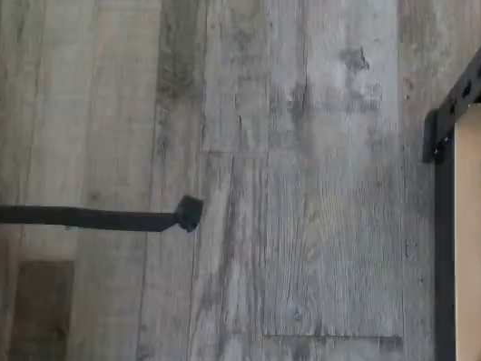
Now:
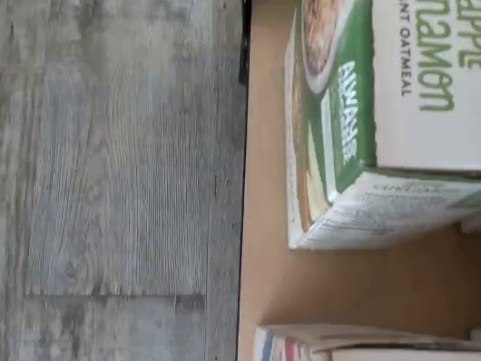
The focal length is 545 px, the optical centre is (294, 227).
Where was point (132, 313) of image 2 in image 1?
[345, 351]
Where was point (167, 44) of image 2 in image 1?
[362, 131]
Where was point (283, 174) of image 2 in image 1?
out of view
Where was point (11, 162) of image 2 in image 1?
[246, 229]
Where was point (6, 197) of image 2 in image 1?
[245, 257]
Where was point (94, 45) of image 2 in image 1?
[305, 133]
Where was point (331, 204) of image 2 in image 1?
out of view
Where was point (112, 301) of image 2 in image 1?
[330, 341]
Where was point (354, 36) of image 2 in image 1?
out of view
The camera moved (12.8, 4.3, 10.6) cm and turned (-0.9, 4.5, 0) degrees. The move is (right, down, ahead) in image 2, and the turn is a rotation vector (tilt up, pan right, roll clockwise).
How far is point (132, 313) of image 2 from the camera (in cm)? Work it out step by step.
In image 1: (345, 351)
Lens distortion: small
Corrected for the turn = (345, 351) rotated by (0.9, -4.5, 0) degrees = (302, 342)
Parallax in x = 302 − 132 = 170 px
Pixels from centre = 302 − 294 = 8 px
Depth = (focal length × move right − pixels from centre × move ahead) / parallax = (545 × 12.8 − 8 × 10.6) / 170 = (6976 − 84.8) / 170 = 6891.2 / 170 = 40.5 cm
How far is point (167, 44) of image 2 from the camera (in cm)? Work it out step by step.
In image 1: (362, 131)
Lens distortion: small
Corrected for the turn = (362, 131) rotated by (0.9, -4.5, 0) degrees = (319, 123)
Parallax in x = 319 − 167 = 152 px
Pixels from centre = 319 − 294 = 25 px
Depth = (focal length × move right − pixels from centre × move ahead) / parallax = (545 × 12.8 − 25 × 10.6) / 152 = (6976 − 265) / 152 = 6711 / 152 = 44.2 cm
